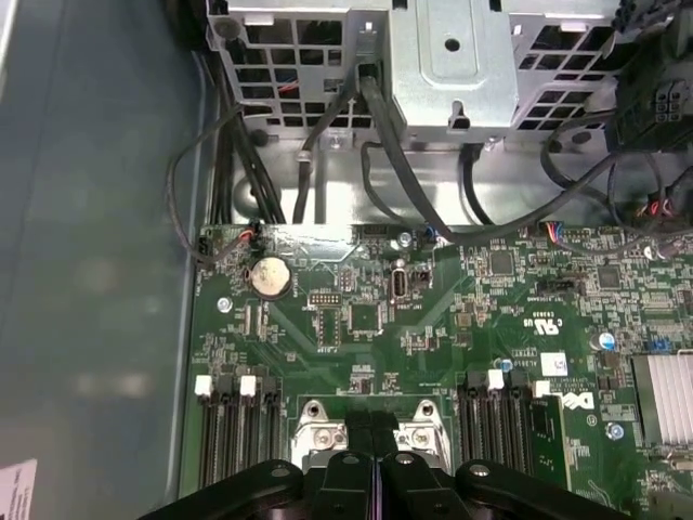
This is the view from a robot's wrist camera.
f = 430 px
* **nearer of the metal drive cage seen at (455, 65) and the spot at pixel (177, 132):** the metal drive cage seen at (455, 65)
* **direct distance the spot at pixel (287, 99)–the spot at pixel (242, 295):** 0.108 meters
* **the spot at pixel (261, 190) z-depth:** 0.250 meters
